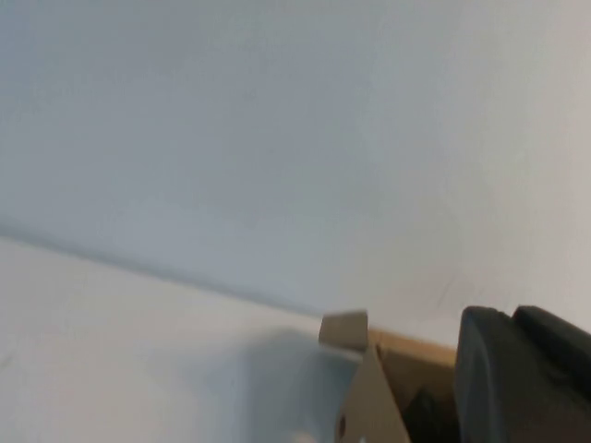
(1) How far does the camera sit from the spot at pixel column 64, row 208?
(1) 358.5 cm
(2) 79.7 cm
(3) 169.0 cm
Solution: (2)
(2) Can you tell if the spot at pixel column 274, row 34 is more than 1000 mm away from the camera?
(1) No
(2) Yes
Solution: (1)
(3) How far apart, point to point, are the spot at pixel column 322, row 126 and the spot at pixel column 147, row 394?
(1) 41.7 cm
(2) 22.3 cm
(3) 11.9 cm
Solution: (1)
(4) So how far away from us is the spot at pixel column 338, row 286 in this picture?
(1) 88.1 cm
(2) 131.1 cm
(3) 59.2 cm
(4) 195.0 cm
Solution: (1)
